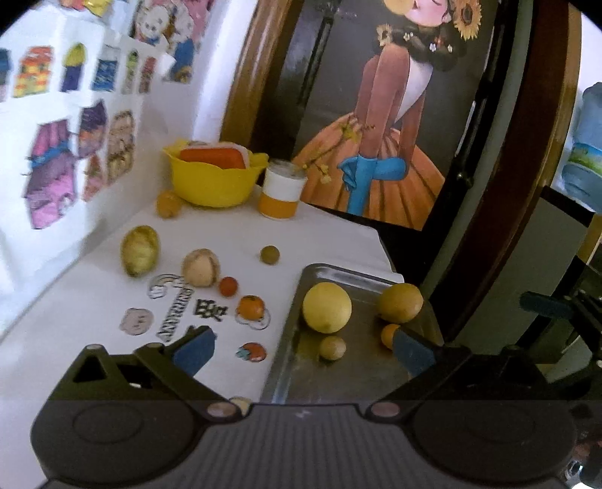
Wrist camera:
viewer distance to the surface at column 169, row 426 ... 1.9 in
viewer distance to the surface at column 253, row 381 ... 9.5 in
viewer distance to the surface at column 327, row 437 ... 1.9 in
